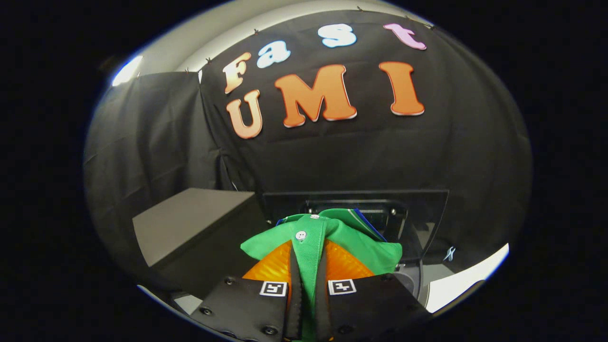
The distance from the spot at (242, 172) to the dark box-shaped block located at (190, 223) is 0.93 m.
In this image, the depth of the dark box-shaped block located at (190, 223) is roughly 0.26 m.
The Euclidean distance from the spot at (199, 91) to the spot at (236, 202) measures 1.41 m.
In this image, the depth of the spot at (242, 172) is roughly 1.14 m.
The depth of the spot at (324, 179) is 0.82 m.
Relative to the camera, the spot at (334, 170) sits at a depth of 0.77 m.
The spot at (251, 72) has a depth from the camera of 0.74 m.
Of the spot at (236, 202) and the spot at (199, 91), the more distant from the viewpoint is the spot at (199, 91).
